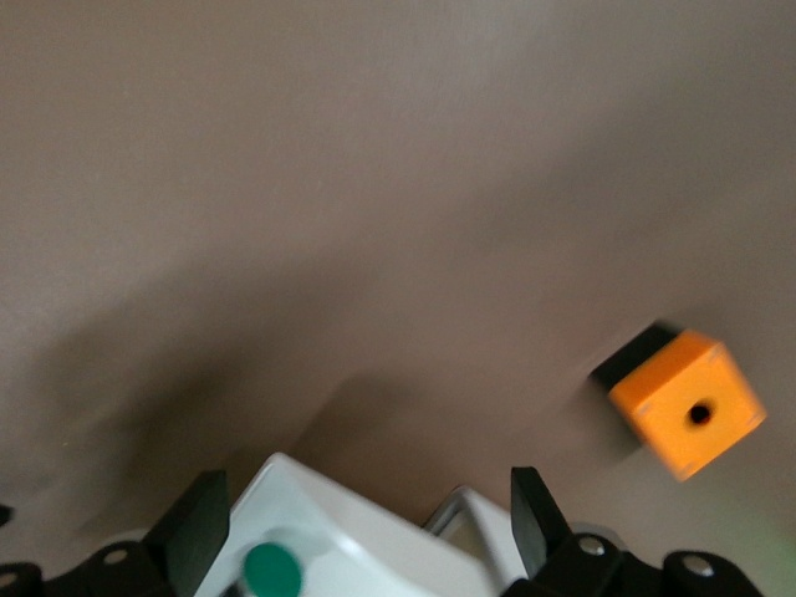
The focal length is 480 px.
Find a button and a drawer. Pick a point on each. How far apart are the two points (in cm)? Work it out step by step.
Button: at (274, 569), depth ≈ 27.5 cm
Drawer: at (347, 535), depth ≈ 27.5 cm
Gap in the image plane ≈ 4.7 cm
Depth gap = 27.5 - 27.5 = 0.0 cm
Distance = √(gap in the image plane² + depth gap²) = √(4.7² + 0.0²) = 4.7 cm
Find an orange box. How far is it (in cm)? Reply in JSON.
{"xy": [688, 406], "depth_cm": 33.4}
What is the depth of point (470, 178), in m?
0.338
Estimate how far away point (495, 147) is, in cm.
33.5
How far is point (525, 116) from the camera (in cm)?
33.2
